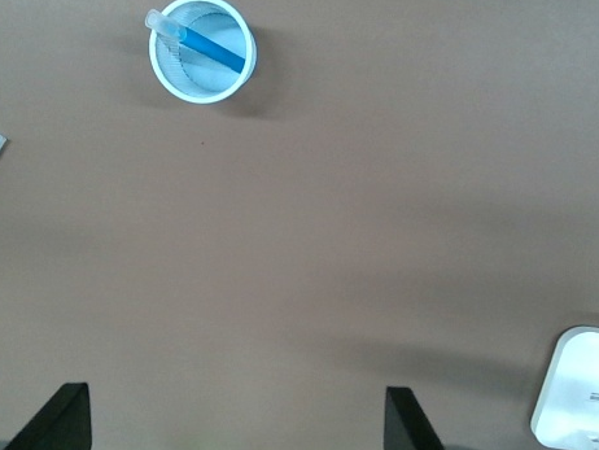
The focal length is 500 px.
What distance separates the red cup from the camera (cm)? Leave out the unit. not found
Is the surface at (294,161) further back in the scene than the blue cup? yes
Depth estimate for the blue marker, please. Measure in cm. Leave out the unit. 45.3
